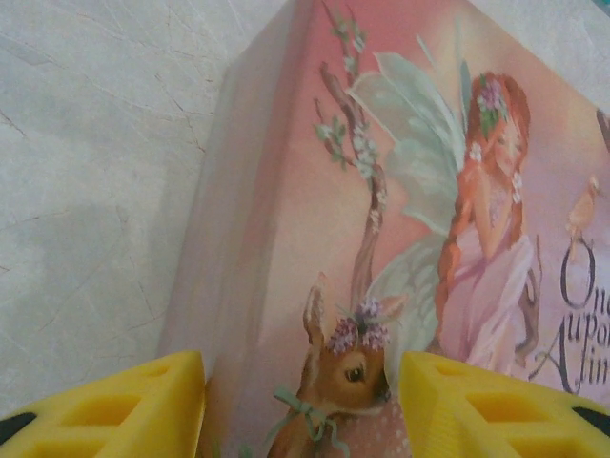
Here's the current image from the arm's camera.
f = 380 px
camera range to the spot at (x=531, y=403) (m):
0.066
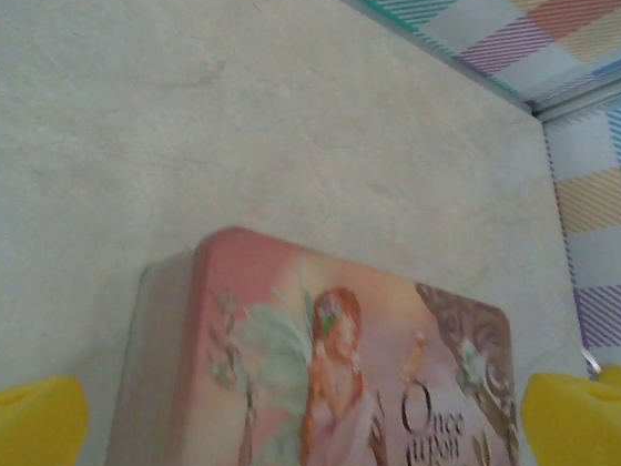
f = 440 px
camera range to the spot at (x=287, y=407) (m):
0.180
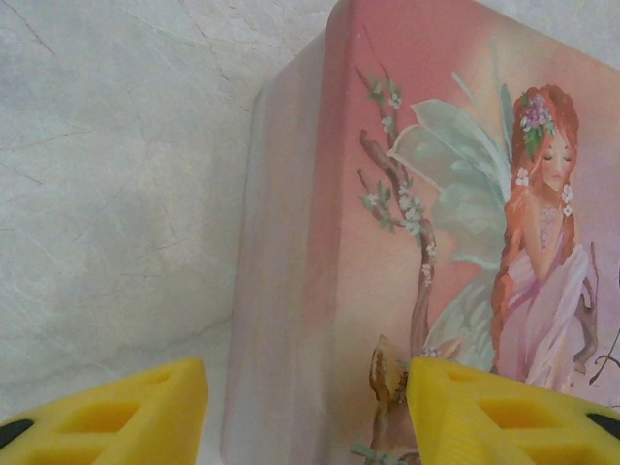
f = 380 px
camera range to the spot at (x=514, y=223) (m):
0.109
